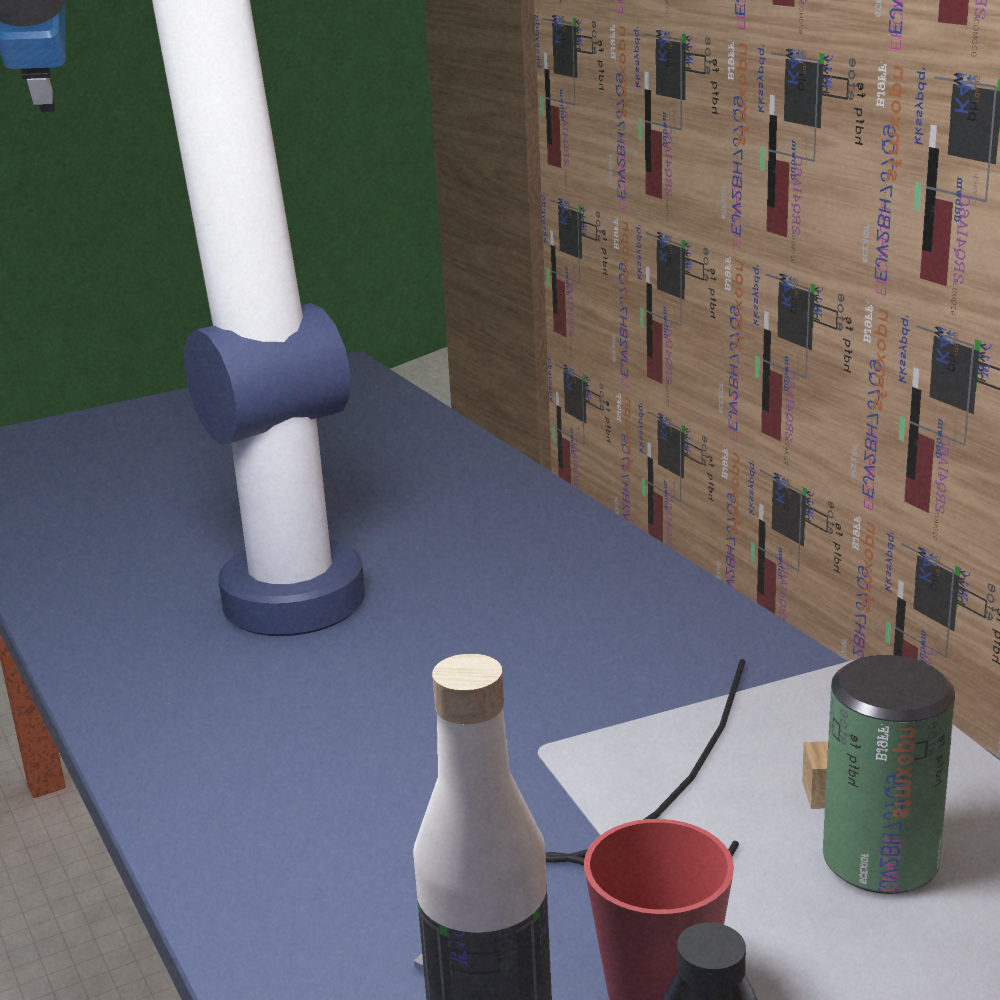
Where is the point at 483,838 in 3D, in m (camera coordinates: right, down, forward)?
(-0.007, 0.147, 0.642)

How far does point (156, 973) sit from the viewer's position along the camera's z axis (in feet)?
6.70

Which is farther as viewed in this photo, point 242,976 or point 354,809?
point 354,809

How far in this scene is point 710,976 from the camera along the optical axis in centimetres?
63.9

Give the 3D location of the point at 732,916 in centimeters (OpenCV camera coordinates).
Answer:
(13.0, 23.3, 82.3)

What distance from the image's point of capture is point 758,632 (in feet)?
3.65

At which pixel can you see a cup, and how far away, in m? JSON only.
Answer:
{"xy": [656, 881], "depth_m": 0.773}

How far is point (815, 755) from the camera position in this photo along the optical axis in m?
0.91

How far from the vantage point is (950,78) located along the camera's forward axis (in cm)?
119.9

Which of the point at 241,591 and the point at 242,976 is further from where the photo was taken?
the point at 241,591

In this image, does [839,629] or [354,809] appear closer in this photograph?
[354,809]

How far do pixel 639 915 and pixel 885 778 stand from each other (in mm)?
178

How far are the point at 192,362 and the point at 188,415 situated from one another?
512 mm

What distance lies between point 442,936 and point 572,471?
1.30m

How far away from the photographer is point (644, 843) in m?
0.77

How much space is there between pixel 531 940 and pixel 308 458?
53.2 centimetres

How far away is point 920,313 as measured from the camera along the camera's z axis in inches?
50.96

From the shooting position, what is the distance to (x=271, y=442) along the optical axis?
1.10 m
